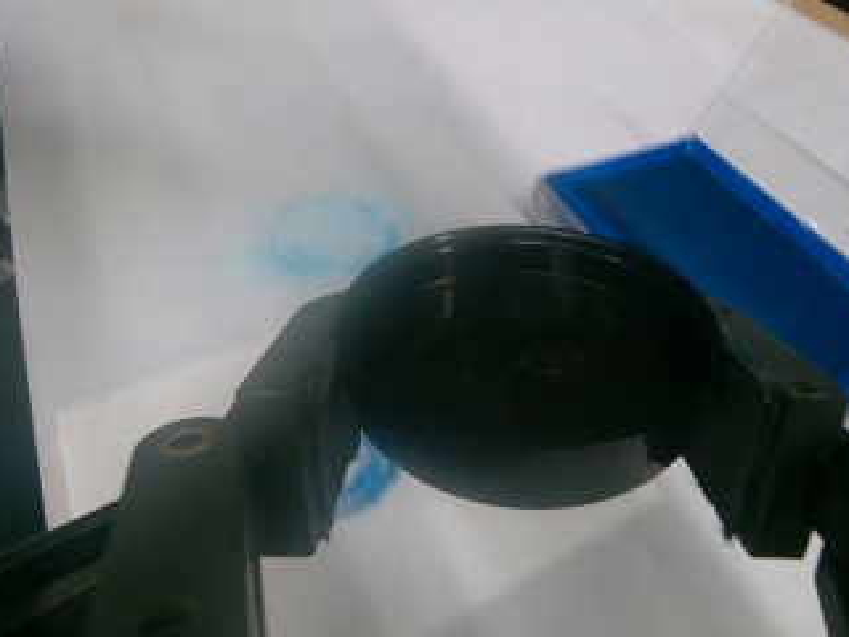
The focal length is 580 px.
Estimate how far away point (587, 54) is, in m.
0.343
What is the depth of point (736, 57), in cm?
36.2
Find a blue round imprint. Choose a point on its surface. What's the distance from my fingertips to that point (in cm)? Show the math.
Where the fingertips would meet: at (511, 351), depth ≈ 11.2 cm
Blue round imprint: at (332, 234), depth ≈ 22.4 cm
Forward = object depth - fingertip depth = 22.4 - 11.2 = 11.2 cm
Right of the fingertips ≈ -6.0 cm
Down from the fingertips ≈ -3.9 cm
Straight-line distance = sqrt(forward^2 + right^2 + down^2) = sqrt(11.2^2 + (-6.0)^2 + (-3.9)^2) = 13.3 cm
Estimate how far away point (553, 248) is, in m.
0.119
